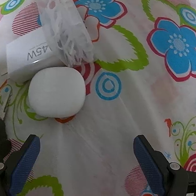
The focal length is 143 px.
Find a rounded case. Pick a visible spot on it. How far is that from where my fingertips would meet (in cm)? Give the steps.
Where the fingertips would meet: pixel (87, 138), depth ~ 12.9 cm
Rounded case: pixel (57, 91), depth ~ 12.3 cm
Ahead = object depth - fingertip depth = 12.3 - 12.9 = -0.6 cm
Right of the fingertips ~ -2.6 cm
Down from the fingertips ~ -4.3 cm
Total distance = sqrt(ahead**2 + right**2 + down**2) = sqrt((-0.6)**2 + (-2.6)**2 + (-4.3)**2) = 5.1 cm
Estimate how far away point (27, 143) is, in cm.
9.9
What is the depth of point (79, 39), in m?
0.100
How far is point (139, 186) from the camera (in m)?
0.114
